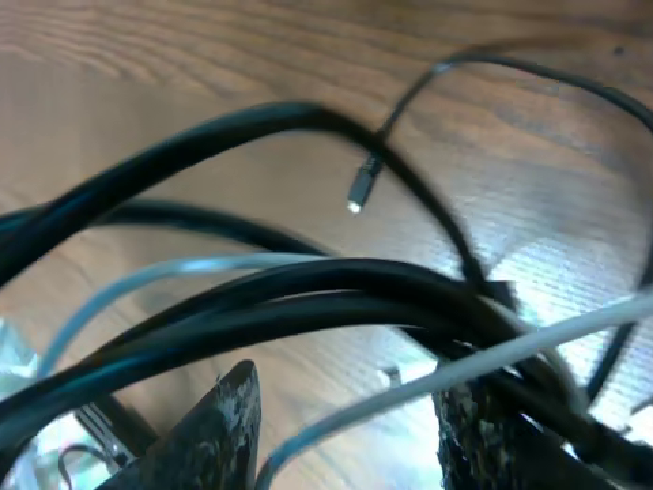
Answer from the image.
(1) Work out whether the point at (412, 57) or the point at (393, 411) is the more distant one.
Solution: the point at (393, 411)
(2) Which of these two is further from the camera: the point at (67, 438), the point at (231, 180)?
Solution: the point at (67, 438)
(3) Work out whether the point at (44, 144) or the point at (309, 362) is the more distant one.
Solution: the point at (44, 144)
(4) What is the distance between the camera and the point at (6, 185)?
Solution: 25.3 in
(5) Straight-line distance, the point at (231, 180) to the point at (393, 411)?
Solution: 7.9 in
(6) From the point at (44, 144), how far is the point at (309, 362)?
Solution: 17.4 in
